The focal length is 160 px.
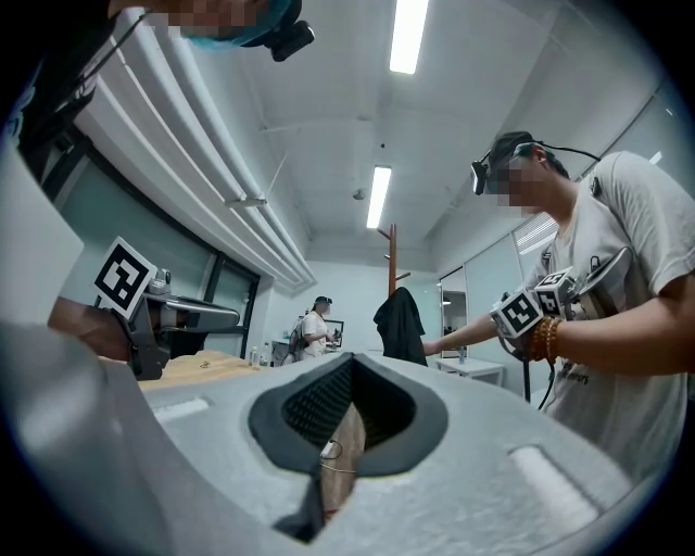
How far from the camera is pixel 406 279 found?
141.02 inches

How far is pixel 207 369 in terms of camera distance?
795mm

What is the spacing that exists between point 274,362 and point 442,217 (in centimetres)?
450.5

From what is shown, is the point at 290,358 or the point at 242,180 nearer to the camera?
the point at 242,180

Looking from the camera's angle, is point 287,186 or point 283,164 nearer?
point 283,164

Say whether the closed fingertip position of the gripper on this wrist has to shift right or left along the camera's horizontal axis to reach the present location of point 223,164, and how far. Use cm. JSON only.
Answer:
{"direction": "left", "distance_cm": 90.0}

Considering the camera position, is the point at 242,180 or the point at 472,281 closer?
the point at 242,180

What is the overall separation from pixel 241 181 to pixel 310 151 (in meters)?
1.573

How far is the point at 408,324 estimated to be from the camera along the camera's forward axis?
1.928 ft

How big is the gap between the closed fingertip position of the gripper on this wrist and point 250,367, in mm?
1453

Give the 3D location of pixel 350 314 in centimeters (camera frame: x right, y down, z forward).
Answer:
(2.3, 83.4, 340.1)

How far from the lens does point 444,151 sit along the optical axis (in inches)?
71.43

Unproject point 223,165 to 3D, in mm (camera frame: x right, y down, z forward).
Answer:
(-908, -789, 882)

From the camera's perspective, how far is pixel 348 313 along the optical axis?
11.188 ft

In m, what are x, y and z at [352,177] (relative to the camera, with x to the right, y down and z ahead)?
(0.053, -1.600, 2.470)

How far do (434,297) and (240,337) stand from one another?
390.5cm

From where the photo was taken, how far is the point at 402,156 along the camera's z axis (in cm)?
203.9

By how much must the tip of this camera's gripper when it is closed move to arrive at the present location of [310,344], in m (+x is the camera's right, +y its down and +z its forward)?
(-0.480, 0.820, 1.822)

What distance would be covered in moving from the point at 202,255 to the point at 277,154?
1.725m

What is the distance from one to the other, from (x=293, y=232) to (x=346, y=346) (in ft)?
8.441

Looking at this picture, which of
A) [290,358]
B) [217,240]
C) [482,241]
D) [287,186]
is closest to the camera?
[217,240]

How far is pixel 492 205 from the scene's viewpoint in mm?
1904

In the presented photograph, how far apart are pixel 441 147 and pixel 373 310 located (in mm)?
3108

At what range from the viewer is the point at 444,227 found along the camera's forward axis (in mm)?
3296

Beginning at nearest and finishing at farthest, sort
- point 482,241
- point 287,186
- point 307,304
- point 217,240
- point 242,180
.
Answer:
1. point 242,180
2. point 217,240
3. point 482,241
4. point 287,186
5. point 307,304

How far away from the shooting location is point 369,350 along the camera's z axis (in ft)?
10.423

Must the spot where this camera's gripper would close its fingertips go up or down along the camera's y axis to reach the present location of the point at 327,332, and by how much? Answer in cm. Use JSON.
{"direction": "down", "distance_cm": 67.7}
